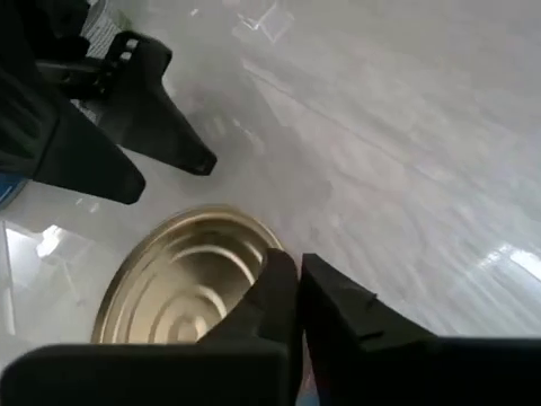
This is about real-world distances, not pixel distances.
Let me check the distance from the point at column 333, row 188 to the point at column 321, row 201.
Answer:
0.7 cm
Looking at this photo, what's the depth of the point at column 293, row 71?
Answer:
18.9 cm
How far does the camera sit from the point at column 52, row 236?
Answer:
23.4 cm
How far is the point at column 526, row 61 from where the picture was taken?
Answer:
13.3 cm
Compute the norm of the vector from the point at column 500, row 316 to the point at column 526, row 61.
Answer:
9.3 cm
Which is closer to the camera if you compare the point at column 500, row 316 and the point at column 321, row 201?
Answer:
the point at column 500, row 316
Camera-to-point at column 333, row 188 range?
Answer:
14.9 cm
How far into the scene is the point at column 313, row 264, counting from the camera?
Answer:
9.5 cm
